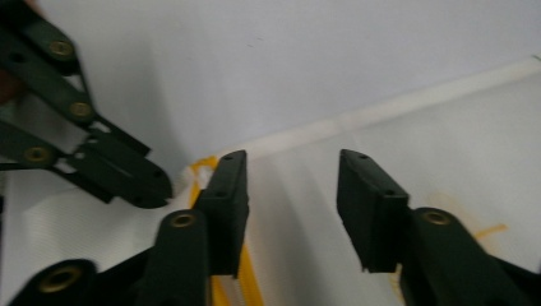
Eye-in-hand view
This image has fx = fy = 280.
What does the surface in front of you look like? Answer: It is a plain, whitish-grey surface with a paler band across it.
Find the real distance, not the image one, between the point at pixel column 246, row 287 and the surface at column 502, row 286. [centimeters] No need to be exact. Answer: 9
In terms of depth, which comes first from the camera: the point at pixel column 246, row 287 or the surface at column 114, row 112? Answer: point at pixel column 246, row 287
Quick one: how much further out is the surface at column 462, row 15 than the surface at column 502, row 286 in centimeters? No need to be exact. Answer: 12
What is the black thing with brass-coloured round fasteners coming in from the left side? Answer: It looks like part of another robotic gripper, with black jointed links.
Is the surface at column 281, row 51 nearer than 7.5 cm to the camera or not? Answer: no
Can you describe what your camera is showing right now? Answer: I see my two dark gripper fingers spread apart at the bottom of the view, over a pale, whitish surface with a lighter band running across it. Another black jointed mechanism with brass-coloured fasteners reaches in from the left. There are also some yellow-orange strips near my fingers.
